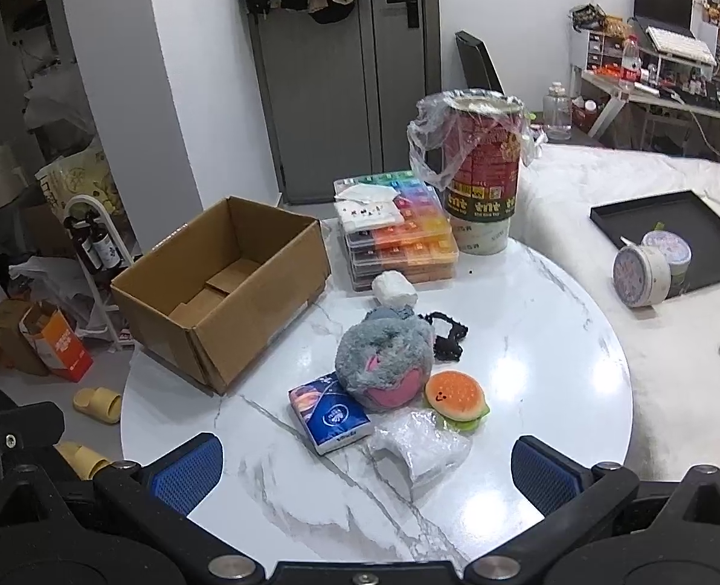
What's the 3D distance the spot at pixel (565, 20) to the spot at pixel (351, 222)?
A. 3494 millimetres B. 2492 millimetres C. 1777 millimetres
C. 1777 millimetres

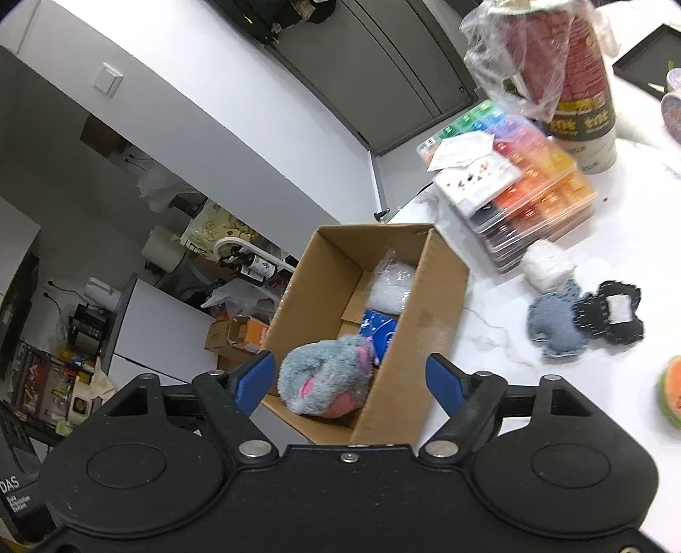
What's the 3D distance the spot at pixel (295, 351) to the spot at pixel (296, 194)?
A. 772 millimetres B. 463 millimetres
A. 772 millimetres

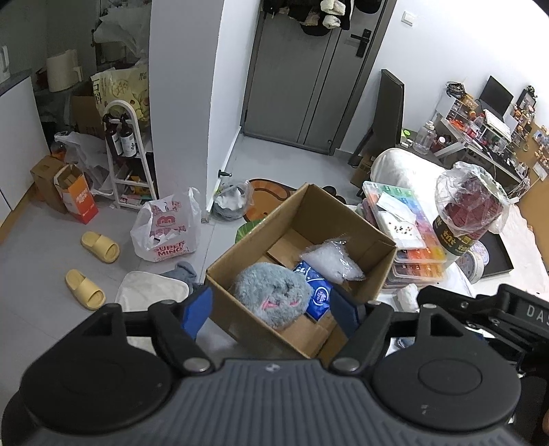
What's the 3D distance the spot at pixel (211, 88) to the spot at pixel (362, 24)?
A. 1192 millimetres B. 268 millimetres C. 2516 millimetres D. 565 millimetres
A. 1192 millimetres

